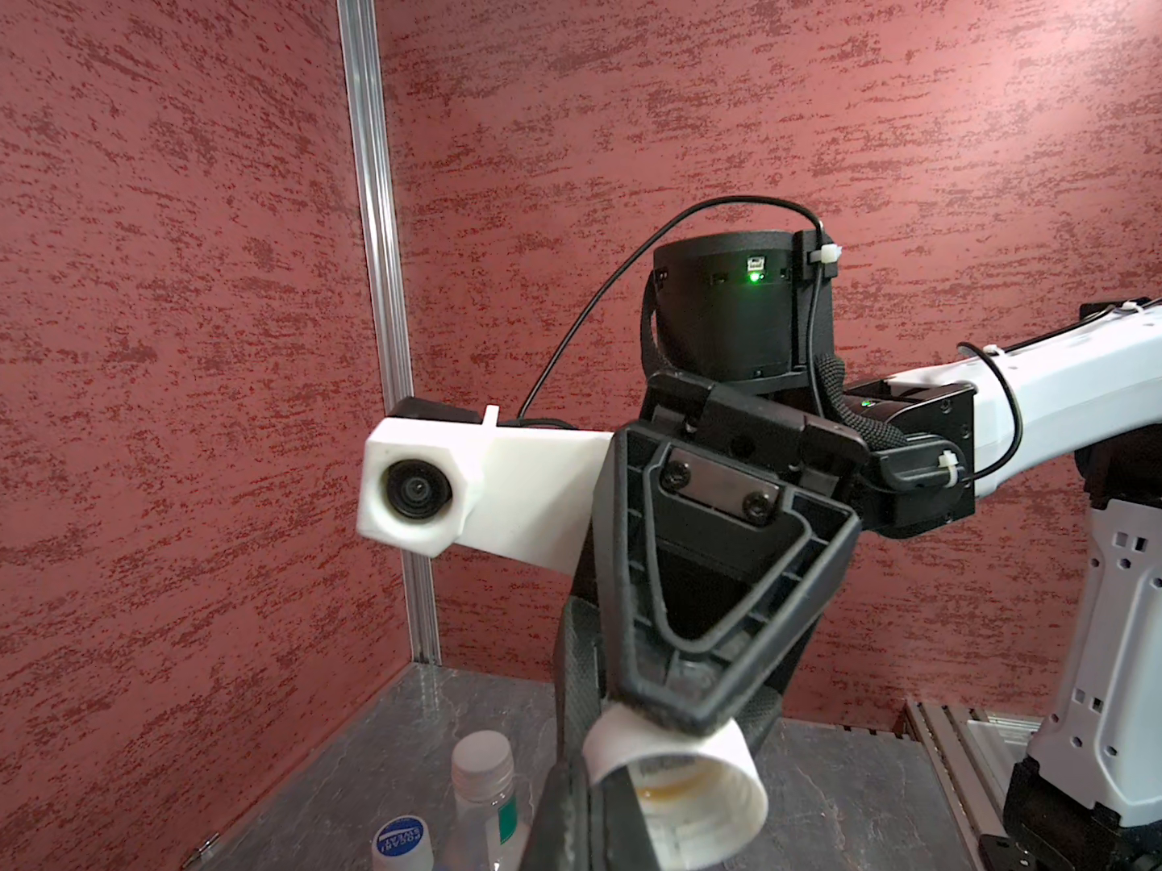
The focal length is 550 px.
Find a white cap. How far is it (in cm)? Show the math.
Position in the image: (402, 843)
Edges: (371, 858), (432, 854)
Size in the image = √((432 − 371)² + (858 − 854)²) = 61 px
Physical size ≈ 3.1 cm
Distance = focal length × physical size / size in the image = 550 × 3.1 / 61 = 28.0 cm
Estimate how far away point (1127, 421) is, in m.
0.272
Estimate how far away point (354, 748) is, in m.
0.681
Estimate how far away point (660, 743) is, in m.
0.084
